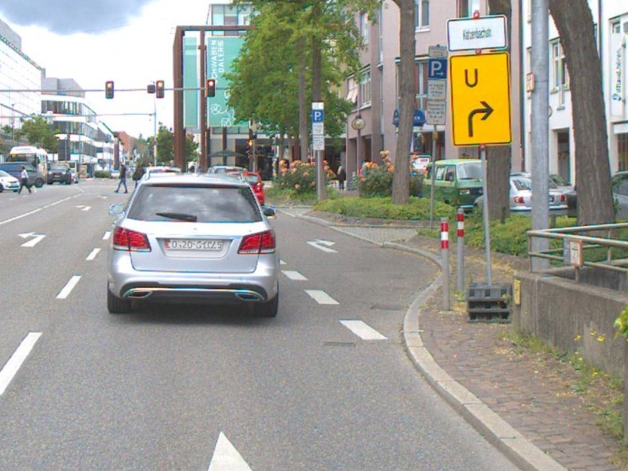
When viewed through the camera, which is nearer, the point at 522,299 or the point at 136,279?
the point at 522,299

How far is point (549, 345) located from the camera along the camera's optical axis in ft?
33.5

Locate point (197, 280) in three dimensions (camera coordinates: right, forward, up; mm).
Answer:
(-1134, 11850, -422)

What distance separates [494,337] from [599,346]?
7.35ft

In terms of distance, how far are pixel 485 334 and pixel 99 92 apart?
206 ft

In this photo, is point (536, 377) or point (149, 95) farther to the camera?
point (149, 95)

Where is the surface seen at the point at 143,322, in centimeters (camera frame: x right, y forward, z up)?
(-173, 1233, -85)

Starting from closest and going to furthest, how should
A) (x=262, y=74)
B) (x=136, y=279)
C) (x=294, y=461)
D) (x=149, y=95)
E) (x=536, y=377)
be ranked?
(x=294, y=461) → (x=536, y=377) → (x=136, y=279) → (x=262, y=74) → (x=149, y=95)

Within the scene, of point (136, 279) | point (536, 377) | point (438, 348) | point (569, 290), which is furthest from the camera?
point (136, 279)

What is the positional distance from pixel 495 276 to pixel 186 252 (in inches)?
258

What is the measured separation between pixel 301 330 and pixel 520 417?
4611 millimetres

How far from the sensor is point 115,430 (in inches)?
287

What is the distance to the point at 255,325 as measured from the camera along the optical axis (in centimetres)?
1262

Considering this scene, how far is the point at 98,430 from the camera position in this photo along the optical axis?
7.34m

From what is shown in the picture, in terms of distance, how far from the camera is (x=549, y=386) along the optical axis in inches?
345

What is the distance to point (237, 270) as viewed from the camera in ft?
39.4

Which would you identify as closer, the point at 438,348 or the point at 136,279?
the point at 438,348

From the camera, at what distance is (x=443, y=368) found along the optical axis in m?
9.79

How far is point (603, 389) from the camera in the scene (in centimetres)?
828

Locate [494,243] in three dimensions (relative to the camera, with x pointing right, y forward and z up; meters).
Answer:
(2.96, 20.53, -0.13)

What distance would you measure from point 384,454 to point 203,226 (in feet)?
17.5

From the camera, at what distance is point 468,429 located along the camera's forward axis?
7689 mm

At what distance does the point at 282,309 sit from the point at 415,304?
97.8 inches
